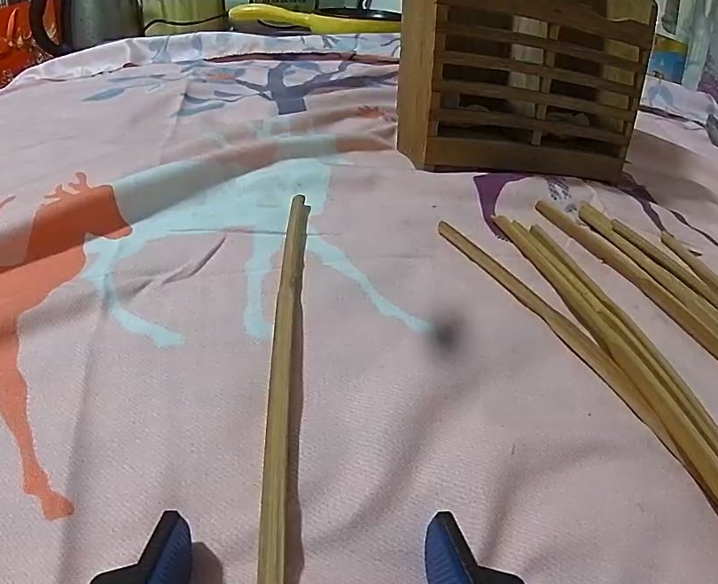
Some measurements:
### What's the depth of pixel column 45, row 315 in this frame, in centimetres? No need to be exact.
18 cm

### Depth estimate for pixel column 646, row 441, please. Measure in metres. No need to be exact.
0.15 m

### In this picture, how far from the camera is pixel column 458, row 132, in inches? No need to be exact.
12 in

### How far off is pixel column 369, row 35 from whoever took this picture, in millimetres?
653 mm

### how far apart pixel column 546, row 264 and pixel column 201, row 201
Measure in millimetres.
161 mm

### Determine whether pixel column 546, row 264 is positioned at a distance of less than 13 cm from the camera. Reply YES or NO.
NO

